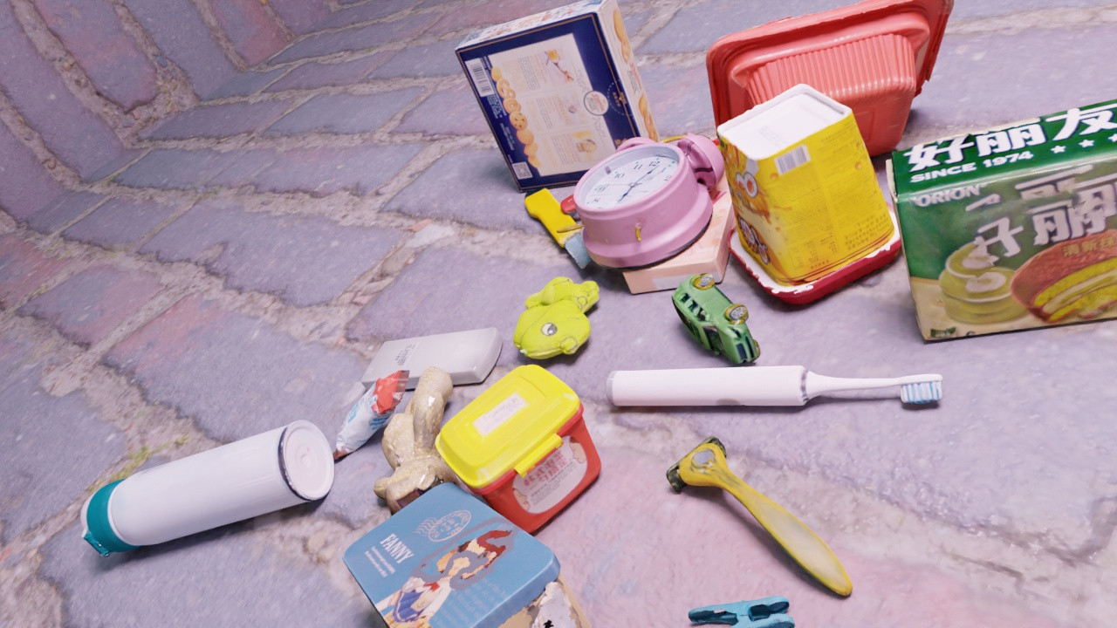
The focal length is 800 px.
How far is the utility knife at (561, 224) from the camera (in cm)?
82.4
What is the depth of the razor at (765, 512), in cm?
46.1
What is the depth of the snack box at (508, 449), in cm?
53.7
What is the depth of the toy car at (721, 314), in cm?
59.1
